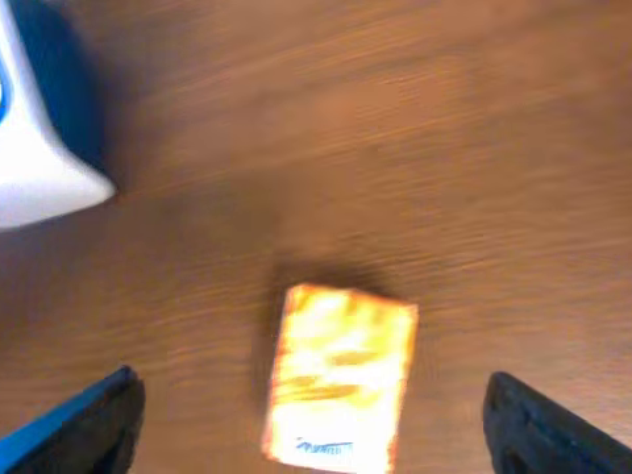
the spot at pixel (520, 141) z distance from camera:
21 centimeters
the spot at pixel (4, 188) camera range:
21 centimeters
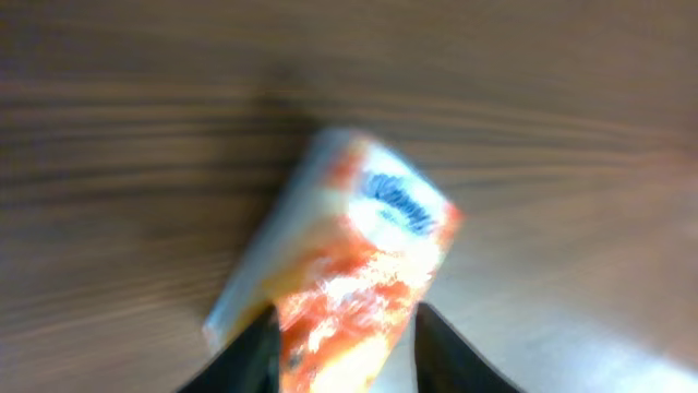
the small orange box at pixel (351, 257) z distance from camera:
10 centimeters
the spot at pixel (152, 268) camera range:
10 centimeters
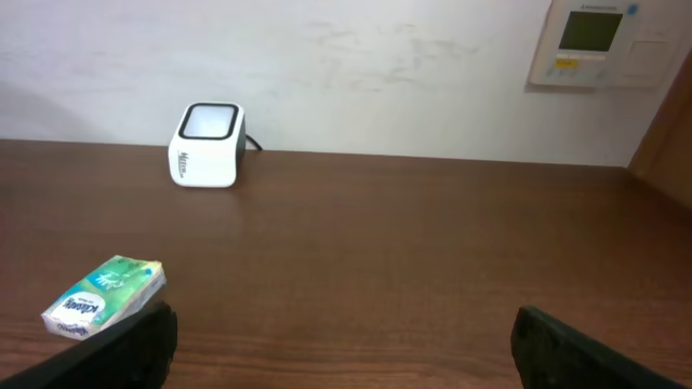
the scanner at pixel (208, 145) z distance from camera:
47 centimeters
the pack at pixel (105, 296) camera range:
28 centimeters
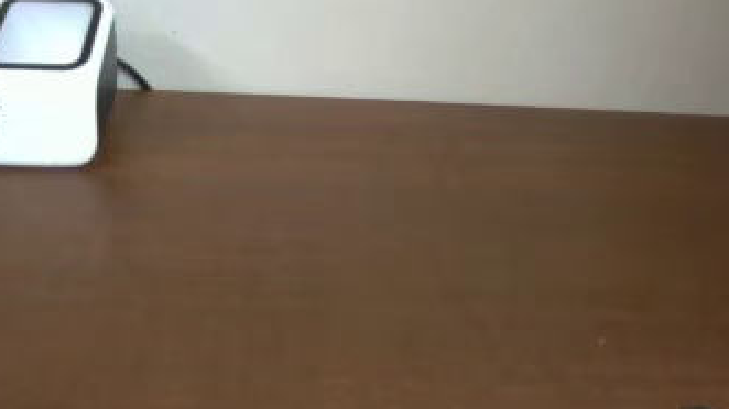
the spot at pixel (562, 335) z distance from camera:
39 centimeters
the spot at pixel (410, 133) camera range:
58 centimeters
